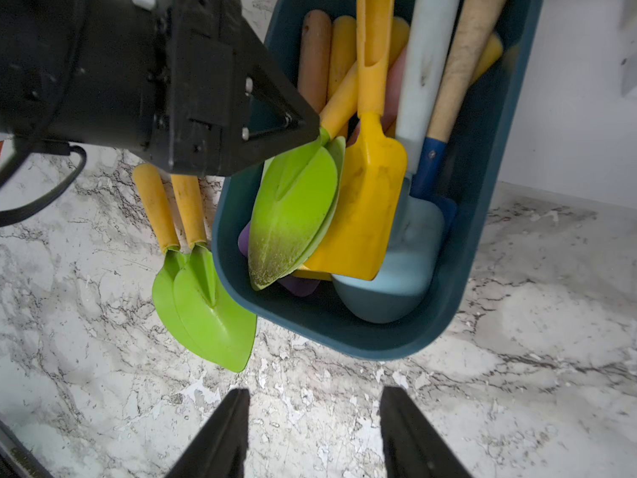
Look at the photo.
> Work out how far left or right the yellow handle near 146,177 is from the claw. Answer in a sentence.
The lateral move that lines the hand up with the yellow handle near 146,177 is 17 cm to the left.
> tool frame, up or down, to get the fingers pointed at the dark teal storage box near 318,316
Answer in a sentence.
In the tool frame, pointing straight at the dark teal storage box near 318,316 requires the gripper to move down.
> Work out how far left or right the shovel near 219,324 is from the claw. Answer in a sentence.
The lateral move that lines the hand up with the shovel near 219,324 is 8 cm to the left.
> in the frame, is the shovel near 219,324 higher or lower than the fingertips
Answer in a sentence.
In the frame, the shovel near 219,324 appears higher than the fingertips.
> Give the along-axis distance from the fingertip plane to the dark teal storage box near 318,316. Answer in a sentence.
The approach depth from the fingertips to the dark teal storage box near 318,316 is about 9 cm.
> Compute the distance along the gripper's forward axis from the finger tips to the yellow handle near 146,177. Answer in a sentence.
The axial distance from the jaws to the yellow handle near 146,177 is 23 cm.
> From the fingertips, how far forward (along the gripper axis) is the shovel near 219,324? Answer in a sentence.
The shovel near 219,324 lies ahead of the gripper tips, along the gripper axis, by 13 cm.
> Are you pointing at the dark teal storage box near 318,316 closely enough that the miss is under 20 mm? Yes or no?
no
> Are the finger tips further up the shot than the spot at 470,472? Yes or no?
Yes.
